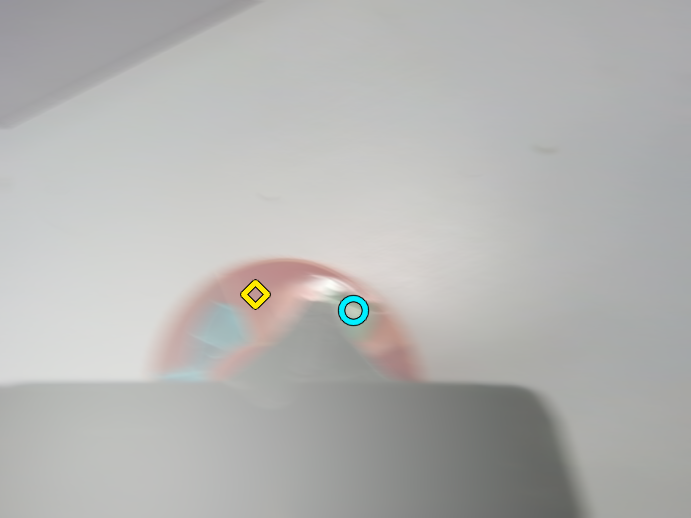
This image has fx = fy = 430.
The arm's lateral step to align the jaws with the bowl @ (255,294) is 4 cm left.
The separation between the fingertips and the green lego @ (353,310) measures 8 cm.
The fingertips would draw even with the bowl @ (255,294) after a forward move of 5 cm.
